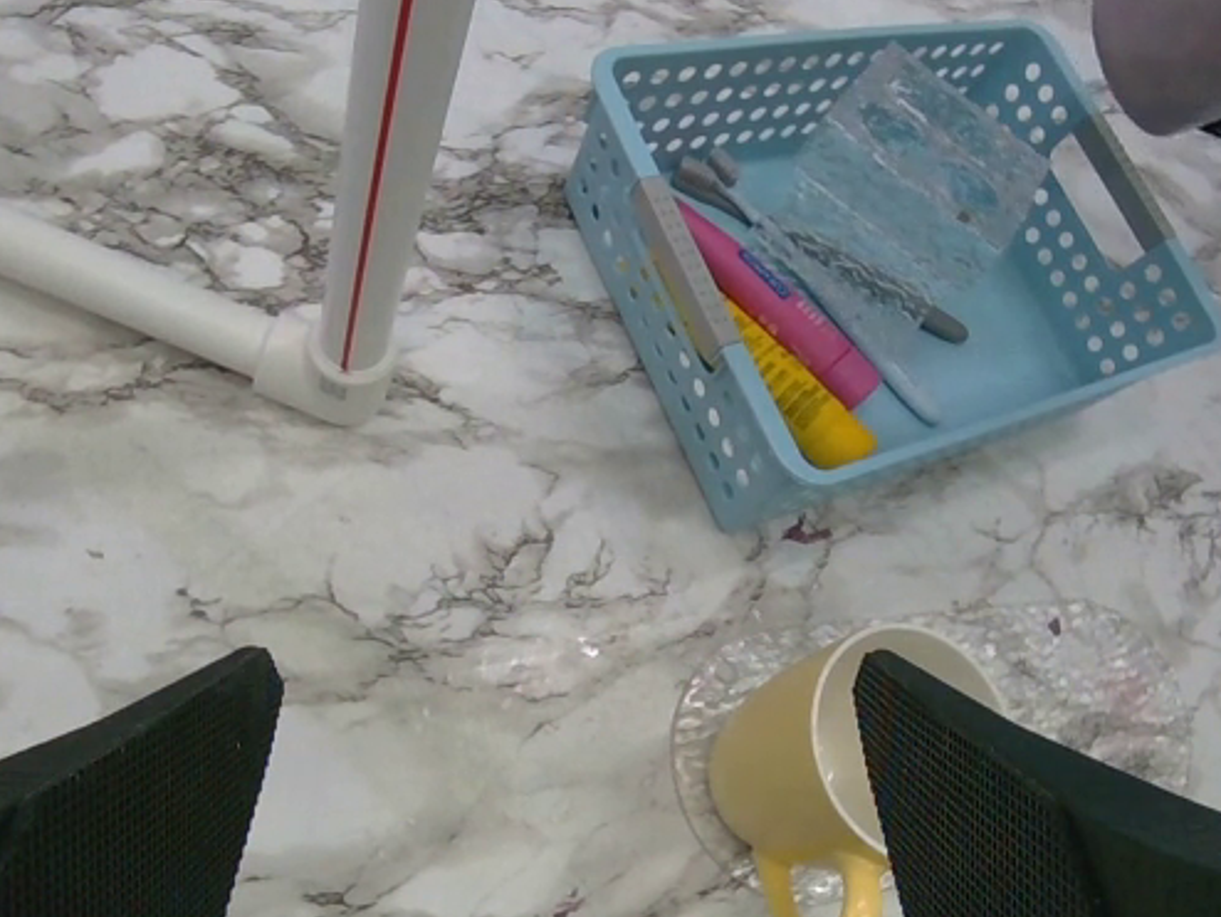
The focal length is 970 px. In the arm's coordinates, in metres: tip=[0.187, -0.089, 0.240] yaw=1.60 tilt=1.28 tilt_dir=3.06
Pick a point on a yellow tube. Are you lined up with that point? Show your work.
Yellow tube: pixel (824, 426)
Where the gripper would land if it went straight down: (378, 831)
Offset right in the image ≈ 0.182 m
Offset up in the image ≈ 0.183 m
Image right, in the arm's axes = (cos(yaw), sin(yaw)) = (cos(1.60), sin(1.60)) = (-0.029, 1.000)
Image up, in the arm's axes = (-sin(yaw), cos(yaw)) = (-1.000, -0.029)
Move = offset right · image right + offset up · image up = 0.182 · (-0.029, 1.000) + 0.183 · (-1.000, -0.029) = (-0.188, 0.177) m
Target = tip + move = (0.187, -0.089) + (-0.188, 0.177) = (-0.001, 0.088) m
Distance to move = √((-0.188)² + 0.177²) = 0.258 m
Lined up (within 0.02 m)? 0.258 ≥ 0.02, so no
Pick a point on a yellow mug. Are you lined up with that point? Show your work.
Yellow mug: pixel (789, 779)
Where the gripper would land if it went straight down: (378, 831)
Offset right in the image ≈ 0.122 m
Offset up in the image ≈ 0.011 m
Image right, in the arm's axes = (cos(yaw), sin(yaw)) = (cos(1.60), sin(1.60)) = (-0.029, 1.000)
Image up, in the arm's axes = (-sin(yaw), cos(yaw)) = (-1.000, -0.029)
Move = offset right · image right + offset up · image up = 0.122 · (-0.029, 1.000) + 0.011 · (-1.000, -0.029) = (-0.015, 0.122) m
Target = tip + move = (0.187, -0.089) + (-0.015, 0.122) = (0.172, 0.033) m
Distance to move = √((-0.015)² + 0.122²) = 0.123 m
Lined up (within 0.02 m)? 0.123 ≥ 0.02, so no
